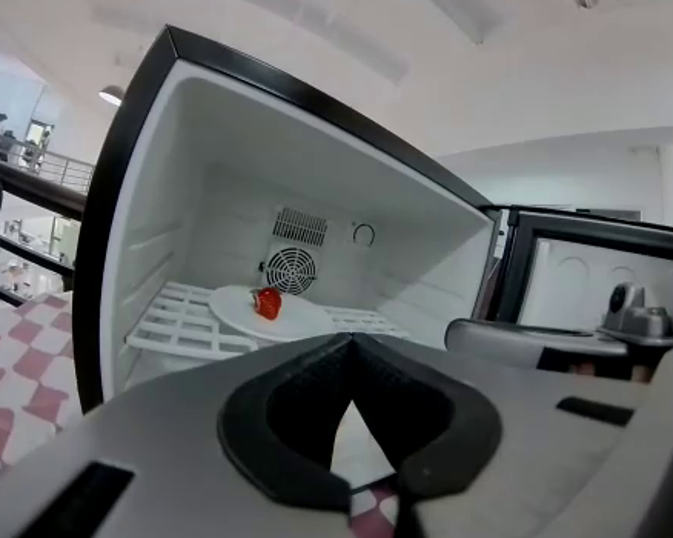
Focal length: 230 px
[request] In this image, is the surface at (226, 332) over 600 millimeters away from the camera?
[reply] no
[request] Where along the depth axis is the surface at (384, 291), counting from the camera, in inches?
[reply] From the lens, the surface at (384, 291) is about 16.8 inches away.
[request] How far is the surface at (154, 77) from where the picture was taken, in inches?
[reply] The surface at (154, 77) lies at roughly 3.5 inches from the camera.
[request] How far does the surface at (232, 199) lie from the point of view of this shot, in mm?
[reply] From where the picture was taken, the surface at (232, 199) is about 309 millimeters away.
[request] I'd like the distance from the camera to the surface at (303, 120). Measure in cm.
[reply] Along the camera's viewing axis, the surface at (303, 120) is 13.5 centimeters out.
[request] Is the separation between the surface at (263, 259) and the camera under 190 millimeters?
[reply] no
